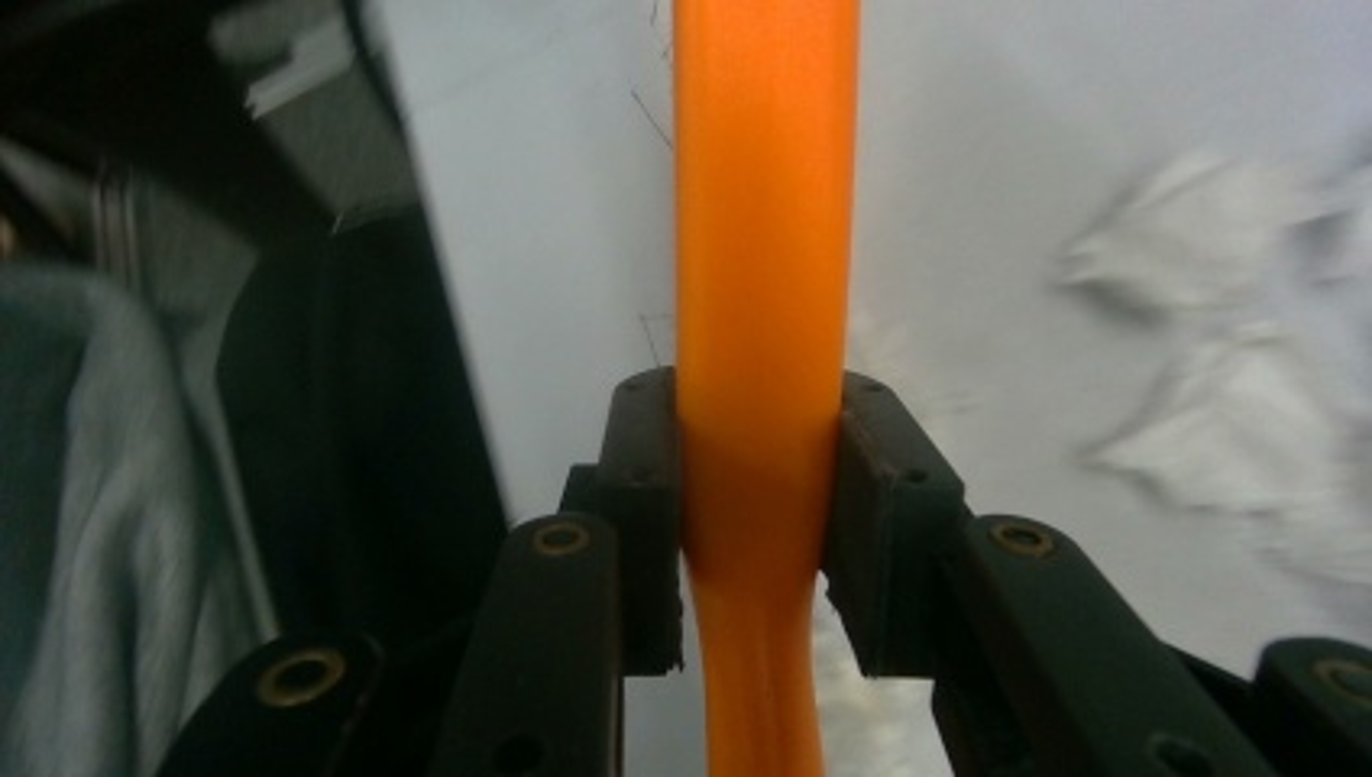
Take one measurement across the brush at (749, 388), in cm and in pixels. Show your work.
Real size: about 2.1 cm
Edges: (674, 388), (839, 388)
Size in the image = 839 - 674 = 165 px
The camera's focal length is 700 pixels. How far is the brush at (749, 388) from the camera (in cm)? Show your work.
Distance from the camera = focal length * real size / size in the image = 700 * 2.1 / 165 = 8.9 cm
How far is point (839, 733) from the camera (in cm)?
17.0
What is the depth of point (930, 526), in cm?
7.5
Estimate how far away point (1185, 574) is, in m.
0.160
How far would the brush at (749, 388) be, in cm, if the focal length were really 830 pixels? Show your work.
Distance from the camera = focal length * real size / size in the image = 830 * 2.1 / 165 = 10.6 cm
